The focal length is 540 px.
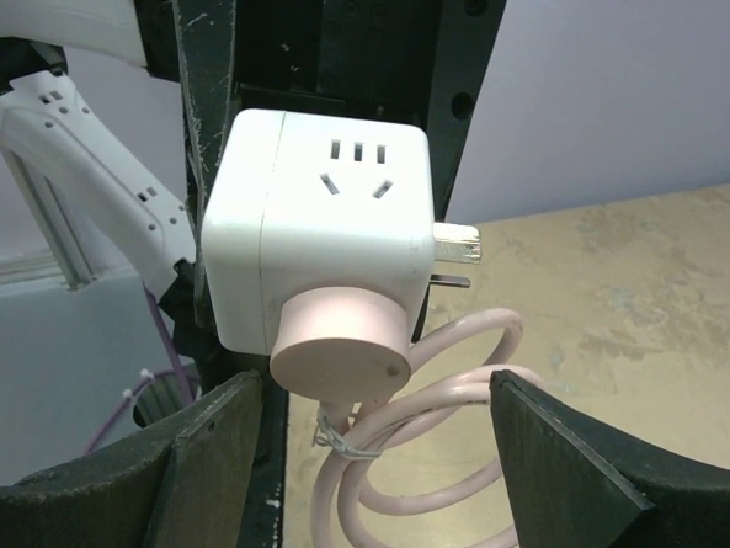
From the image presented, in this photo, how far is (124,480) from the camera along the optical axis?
72 millimetres

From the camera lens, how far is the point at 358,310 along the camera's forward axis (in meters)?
0.127

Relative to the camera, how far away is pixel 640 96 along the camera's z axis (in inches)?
27.63

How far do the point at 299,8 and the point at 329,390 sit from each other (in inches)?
5.36

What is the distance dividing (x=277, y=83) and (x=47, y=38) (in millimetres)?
243

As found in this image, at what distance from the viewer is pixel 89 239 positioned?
0.737 meters

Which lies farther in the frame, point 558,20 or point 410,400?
point 558,20

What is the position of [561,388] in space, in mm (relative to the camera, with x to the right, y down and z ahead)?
(176, 102, 471)

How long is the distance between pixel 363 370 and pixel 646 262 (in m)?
0.582

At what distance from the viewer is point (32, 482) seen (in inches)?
2.84

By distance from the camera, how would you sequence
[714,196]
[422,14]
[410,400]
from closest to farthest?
[410,400] → [422,14] → [714,196]

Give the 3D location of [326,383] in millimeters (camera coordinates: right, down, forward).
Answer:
(-10, 28, 136)

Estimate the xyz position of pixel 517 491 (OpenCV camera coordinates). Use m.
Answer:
(0.034, 0.049, 0.119)

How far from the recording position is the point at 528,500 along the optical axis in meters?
0.110

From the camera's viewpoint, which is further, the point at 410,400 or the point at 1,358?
the point at 1,358

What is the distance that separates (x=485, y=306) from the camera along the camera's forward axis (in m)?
0.586

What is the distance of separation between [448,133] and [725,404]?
0.399 metres

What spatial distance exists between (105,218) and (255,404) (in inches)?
13.68

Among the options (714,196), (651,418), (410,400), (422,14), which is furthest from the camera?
(714,196)

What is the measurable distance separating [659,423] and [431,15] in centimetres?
38.8

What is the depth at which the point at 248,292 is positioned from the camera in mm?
134

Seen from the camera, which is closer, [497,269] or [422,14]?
[422,14]

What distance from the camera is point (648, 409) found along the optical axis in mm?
437
